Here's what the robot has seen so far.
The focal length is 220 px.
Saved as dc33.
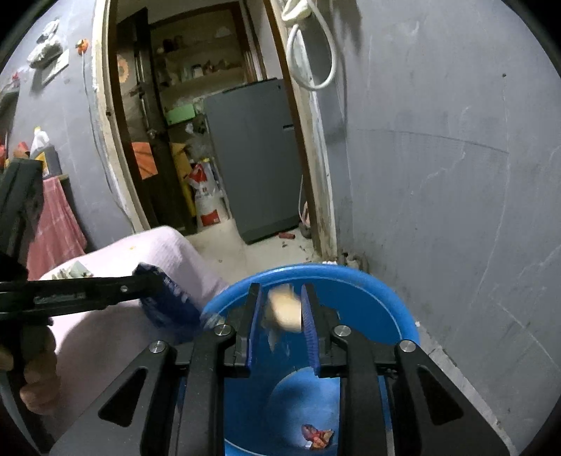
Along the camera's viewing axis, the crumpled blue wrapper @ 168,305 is 0.16m out.
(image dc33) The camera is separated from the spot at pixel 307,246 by 1.11m.
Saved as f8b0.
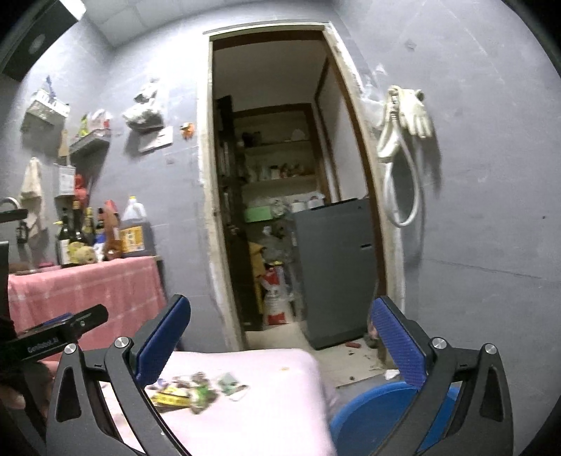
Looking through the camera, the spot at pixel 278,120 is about 2.07m away.
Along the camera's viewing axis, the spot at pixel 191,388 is 0.28m out.
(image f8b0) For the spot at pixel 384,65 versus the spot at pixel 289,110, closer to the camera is the spot at pixel 384,65.
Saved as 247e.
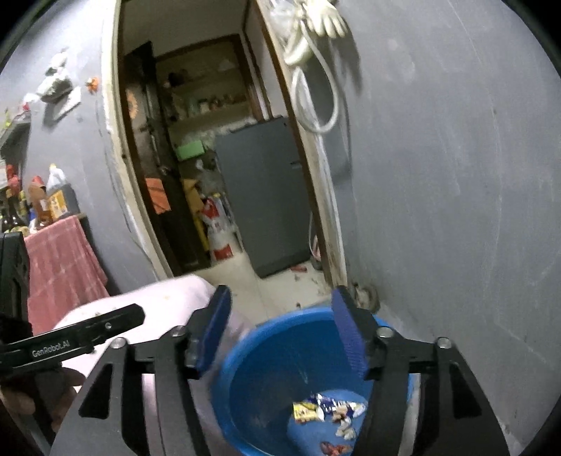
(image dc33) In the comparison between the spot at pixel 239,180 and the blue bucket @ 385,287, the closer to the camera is the blue bucket @ 385,287.
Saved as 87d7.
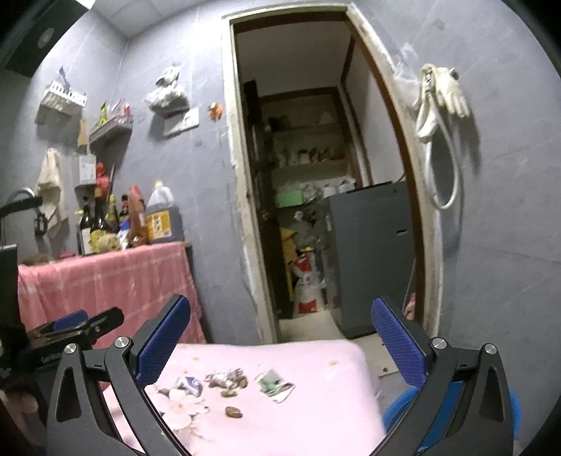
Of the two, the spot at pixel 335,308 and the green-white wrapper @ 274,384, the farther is the spot at pixel 335,308.
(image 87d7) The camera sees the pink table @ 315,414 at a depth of 0.20m.
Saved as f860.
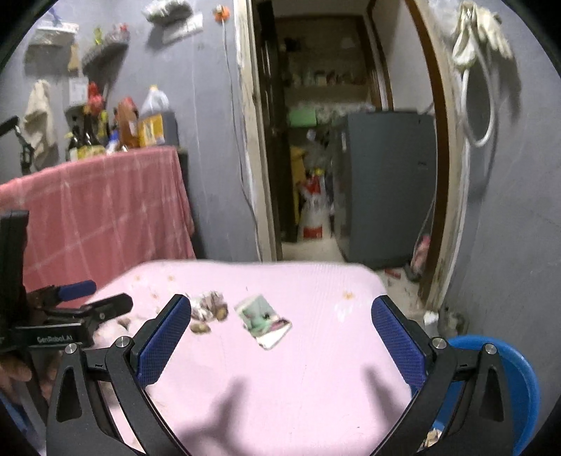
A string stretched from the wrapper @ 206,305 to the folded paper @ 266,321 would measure 0.08m.
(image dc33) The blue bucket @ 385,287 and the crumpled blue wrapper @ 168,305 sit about 0.23m from each other.
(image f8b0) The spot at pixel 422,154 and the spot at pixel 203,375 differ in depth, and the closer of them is the spot at pixel 203,375.
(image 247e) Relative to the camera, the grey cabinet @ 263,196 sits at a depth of 1.12m.
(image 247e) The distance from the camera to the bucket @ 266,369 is 0.33m.
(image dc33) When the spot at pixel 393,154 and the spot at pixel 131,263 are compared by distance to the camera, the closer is the spot at pixel 131,263.
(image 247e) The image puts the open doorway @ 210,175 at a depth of 1.61m.
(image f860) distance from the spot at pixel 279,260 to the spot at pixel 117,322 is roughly 0.67m
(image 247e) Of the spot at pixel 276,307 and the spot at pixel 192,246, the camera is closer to the spot at pixel 276,307.
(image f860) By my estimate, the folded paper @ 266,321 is 0.22m from the camera.
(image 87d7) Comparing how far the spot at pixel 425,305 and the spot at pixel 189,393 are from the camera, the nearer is the spot at pixel 189,393.
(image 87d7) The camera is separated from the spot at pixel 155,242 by 0.70m.
